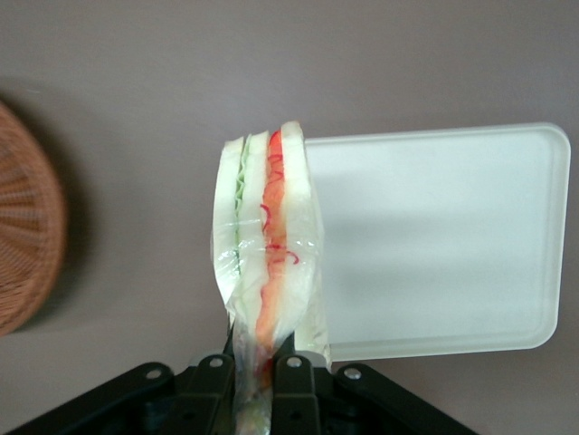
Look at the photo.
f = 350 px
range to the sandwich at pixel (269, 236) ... 0.147 m
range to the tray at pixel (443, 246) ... 0.407 m
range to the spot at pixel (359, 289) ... 0.417 m
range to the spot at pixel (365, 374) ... 0.108 m
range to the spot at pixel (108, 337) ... 0.431 m
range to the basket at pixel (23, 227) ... 0.389 m
